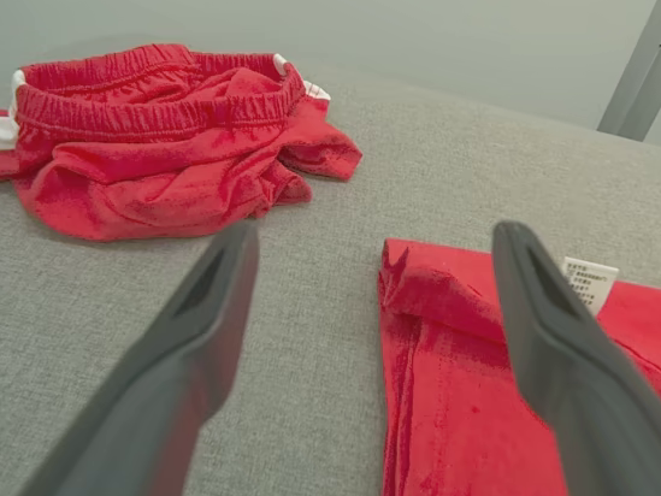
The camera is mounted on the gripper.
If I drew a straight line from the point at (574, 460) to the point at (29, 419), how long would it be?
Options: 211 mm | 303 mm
211 mm
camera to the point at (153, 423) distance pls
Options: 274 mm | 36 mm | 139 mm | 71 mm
71 mm
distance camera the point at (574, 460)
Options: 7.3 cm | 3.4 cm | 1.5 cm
7.3 cm
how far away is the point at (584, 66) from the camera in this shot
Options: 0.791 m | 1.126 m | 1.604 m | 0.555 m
0.791 m
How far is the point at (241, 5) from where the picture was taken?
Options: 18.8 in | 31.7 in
31.7 in
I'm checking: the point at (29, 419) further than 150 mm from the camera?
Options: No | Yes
Yes
